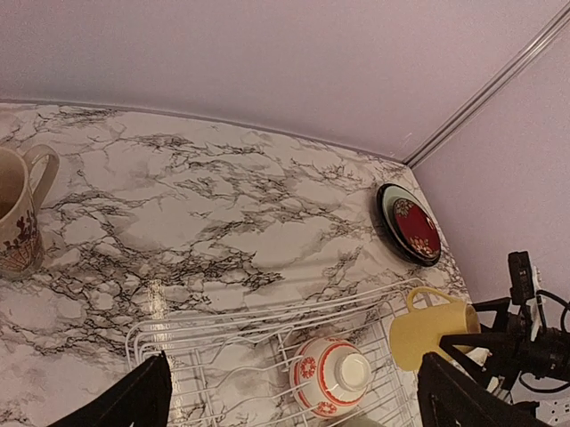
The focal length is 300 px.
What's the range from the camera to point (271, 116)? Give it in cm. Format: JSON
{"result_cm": 61.2}
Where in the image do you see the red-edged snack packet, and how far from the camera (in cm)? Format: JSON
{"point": null, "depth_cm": null}
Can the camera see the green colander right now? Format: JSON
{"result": false}
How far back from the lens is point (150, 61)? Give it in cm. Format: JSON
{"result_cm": 41.7}
